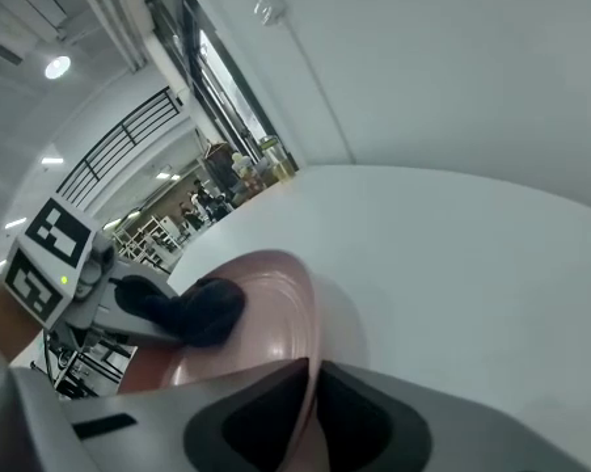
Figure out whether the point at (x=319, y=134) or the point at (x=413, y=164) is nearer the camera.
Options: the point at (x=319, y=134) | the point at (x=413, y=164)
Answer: the point at (x=413, y=164)
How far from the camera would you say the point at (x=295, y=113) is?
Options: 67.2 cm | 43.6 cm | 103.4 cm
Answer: 67.2 cm
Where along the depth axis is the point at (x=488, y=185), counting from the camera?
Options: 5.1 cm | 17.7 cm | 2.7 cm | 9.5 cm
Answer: 17.7 cm
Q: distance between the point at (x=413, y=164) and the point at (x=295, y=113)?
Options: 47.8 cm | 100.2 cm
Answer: 47.8 cm
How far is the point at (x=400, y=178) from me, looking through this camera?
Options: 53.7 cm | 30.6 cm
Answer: 30.6 cm
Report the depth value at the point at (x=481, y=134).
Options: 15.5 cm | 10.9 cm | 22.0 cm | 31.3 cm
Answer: 22.0 cm
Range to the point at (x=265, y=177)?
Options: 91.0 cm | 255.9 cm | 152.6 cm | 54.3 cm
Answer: 91.0 cm
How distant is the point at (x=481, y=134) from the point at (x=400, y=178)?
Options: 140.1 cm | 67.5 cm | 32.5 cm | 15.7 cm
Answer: 15.7 cm
